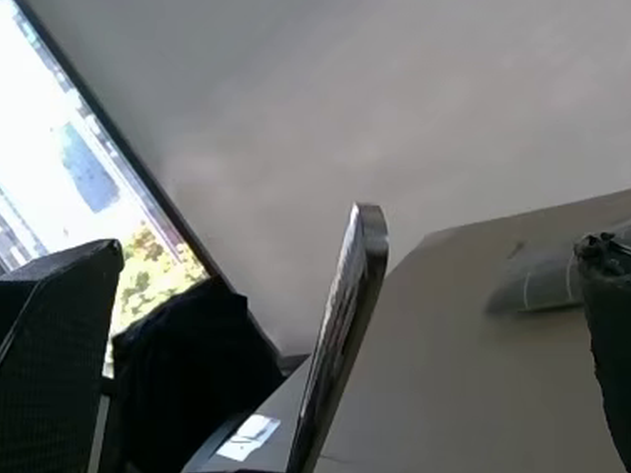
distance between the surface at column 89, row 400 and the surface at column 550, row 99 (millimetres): 860
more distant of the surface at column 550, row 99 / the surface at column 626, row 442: surface at column 550, row 99
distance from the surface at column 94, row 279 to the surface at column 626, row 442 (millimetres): 77
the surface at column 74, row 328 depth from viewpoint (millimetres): 86
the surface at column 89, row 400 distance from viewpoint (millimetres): 91
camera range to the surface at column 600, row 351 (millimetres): 101
